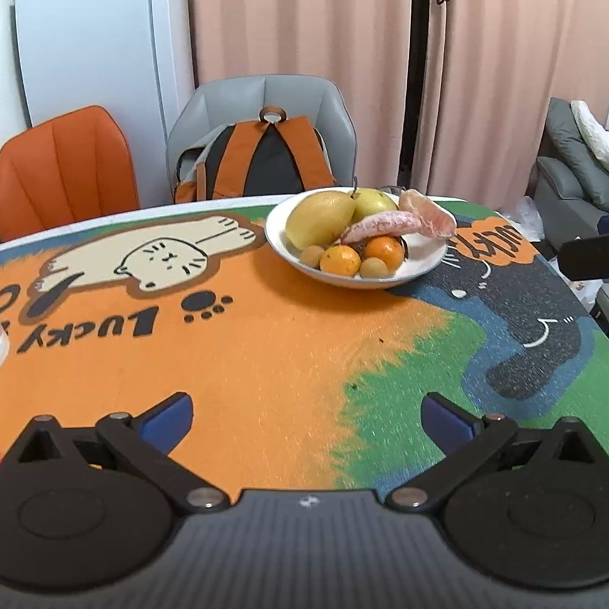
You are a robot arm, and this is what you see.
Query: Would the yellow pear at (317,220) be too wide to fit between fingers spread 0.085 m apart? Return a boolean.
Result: False
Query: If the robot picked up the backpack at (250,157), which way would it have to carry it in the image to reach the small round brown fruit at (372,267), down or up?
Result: Down.
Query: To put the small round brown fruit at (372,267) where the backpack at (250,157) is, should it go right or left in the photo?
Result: Left.
